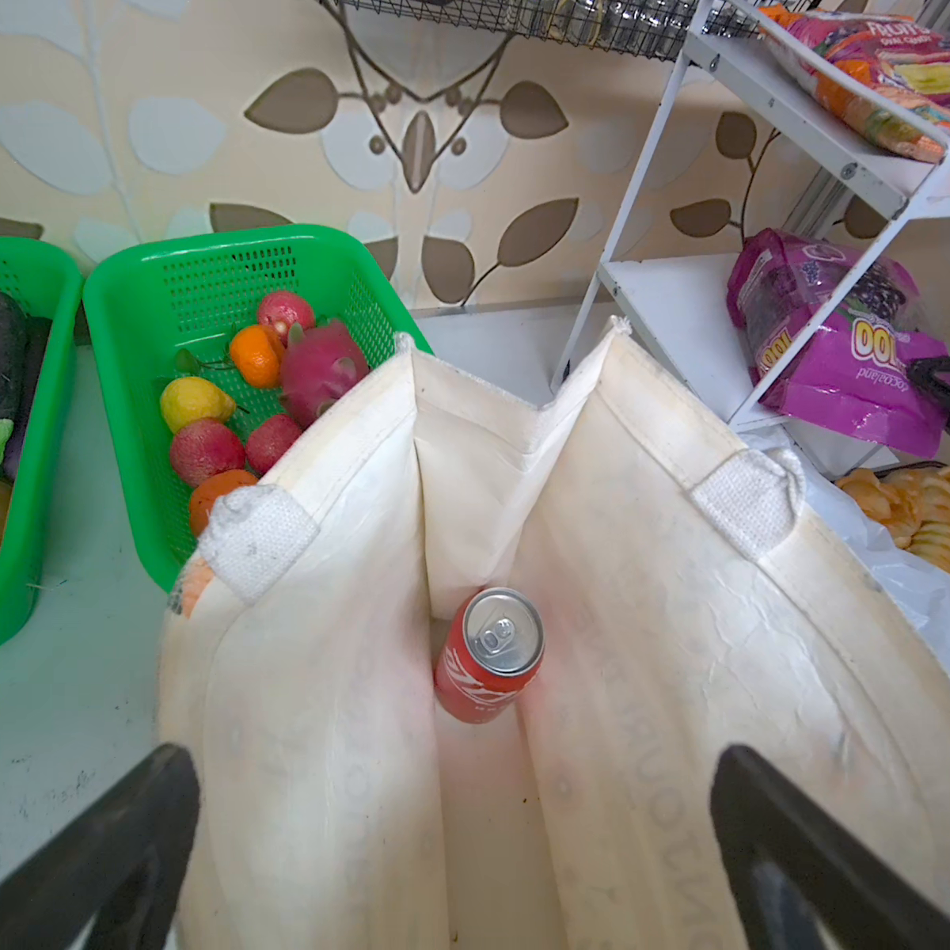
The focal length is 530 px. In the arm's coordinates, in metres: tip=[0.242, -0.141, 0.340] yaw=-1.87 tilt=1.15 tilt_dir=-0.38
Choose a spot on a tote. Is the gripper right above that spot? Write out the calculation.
Tote: at (392, 826)
Where the gripper would land: (369, 879)
Gap right in the image ~ 0.012 m
Gap up in the image ~ 0.026 m
Image right, in the arm's axes = (cos(yaw), sin(yaw)) = (cos(-1.87), sin(-1.87)) = (-0.295, -0.956)
Image up, in the arm's axes = (-sin(yaw), cos(yaw)) = (0.956, -0.295)
Move = gap right * image right + gap up * image up = 0.012 * (-0.295, -0.956) + 0.026 * (0.956, -0.295) = (0.021, -0.019) m
Target = tip + move = (0.242, -0.141) + (0.021, -0.019) = (0.263, -0.160) m
Distance to move = sqrt(0.021**2 + (-0.019)**2) = 0.028 m
Lined up (within 0.02 m)? 0.028 >= 0.02, so no
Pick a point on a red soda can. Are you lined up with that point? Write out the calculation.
Red soda can: at (492, 651)
Where the gripper would land: (369, 879)
Gap right in the image ~ 0.064 m
Gap up in the image ~ 0.108 m
Image right, in the arm's axes = (cos(yaw), sin(yaw)) = (cos(-1.87), sin(-1.87)) = (-0.295, -0.956)
Image up, in the arm's axes = (-sin(yaw), cos(yaw)) = (0.956, -0.295)
Move = gap right * image right + gap up * image up = 0.064 * (-0.295, -0.956) + 0.108 * (0.956, -0.295) = (0.084, -0.093) m
Target = tip + move = (0.242, -0.141) + (0.084, -0.093) = (0.326, -0.234) m
Distance to move = sqrt(0.084**2 + (-0.093)**2) = 0.125 m
Lined up (within 0.02 m)? 0.125 >= 0.02, so no
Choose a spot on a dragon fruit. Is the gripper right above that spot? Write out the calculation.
Dragon fruit: at (324, 367)
Where the gripper would land: (369, 879)
Gap right in the image ~ -0.074 m
Gap up in the image ~ 0.344 m
Image right, in the arm's axes = (cos(yaw), sin(yaw)) = (cos(-1.87), sin(-1.87)) = (-0.295, -0.956)
Image up, in the arm's axes = (-sin(yaw), cos(yaw)) = (0.956, -0.295)
Move = gap right * image right + gap up * image up = -0.074 * (-0.295, -0.956) + 0.344 * (0.956, -0.295) = (0.351, -0.031) m
Target = tip + move = (0.242, -0.141) + (0.351, -0.031) = (0.593, -0.172) m
Distance to move = sqrt(0.351**2 + (-0.031)**2) = 0.352 m
Lined up (within 0.02 m)? 0.352 >= 0.02, so no
